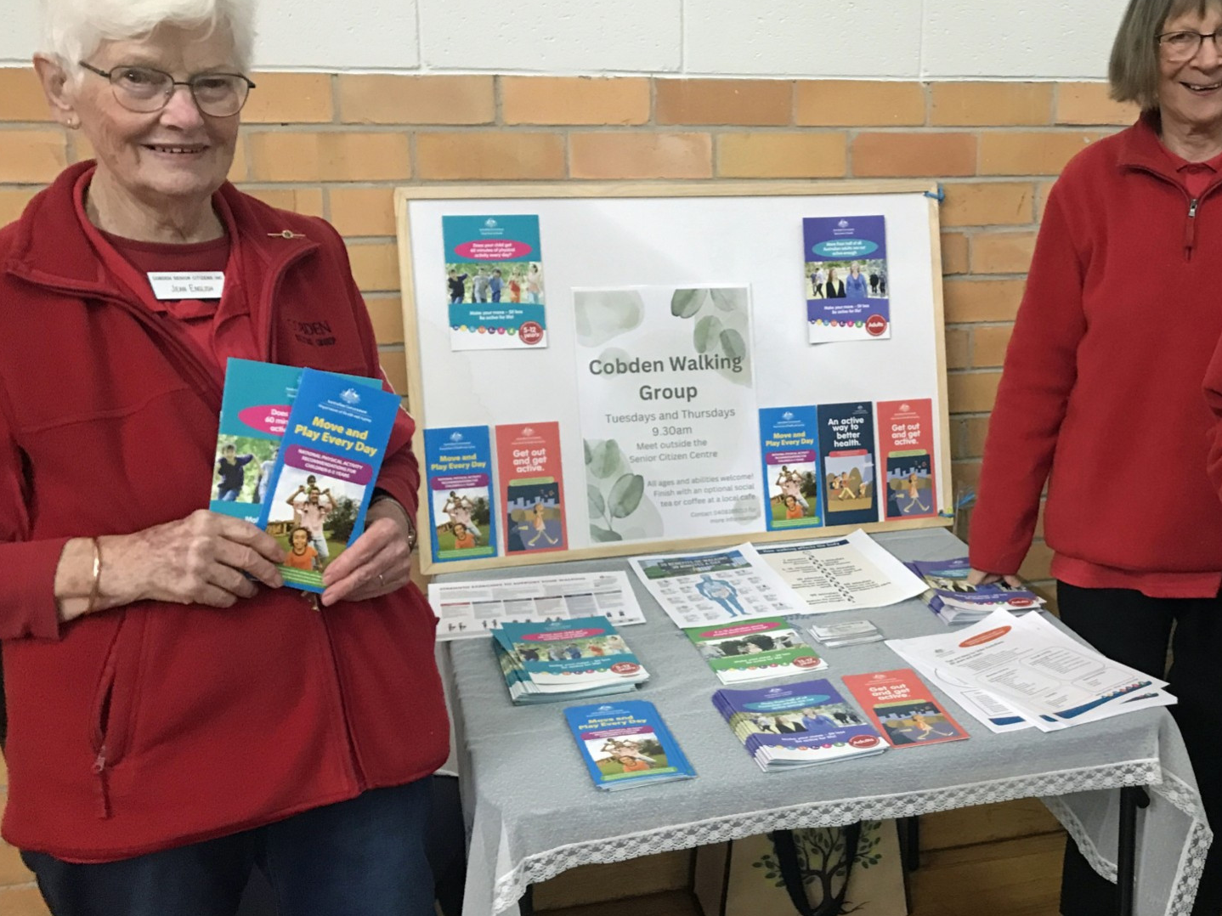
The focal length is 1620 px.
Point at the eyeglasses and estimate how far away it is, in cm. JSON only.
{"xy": [163, 86], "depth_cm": 145.5}
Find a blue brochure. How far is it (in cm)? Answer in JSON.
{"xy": [326, 472], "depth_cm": 151.9}
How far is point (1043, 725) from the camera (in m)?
1.733
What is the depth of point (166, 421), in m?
1.454
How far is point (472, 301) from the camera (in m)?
2.259
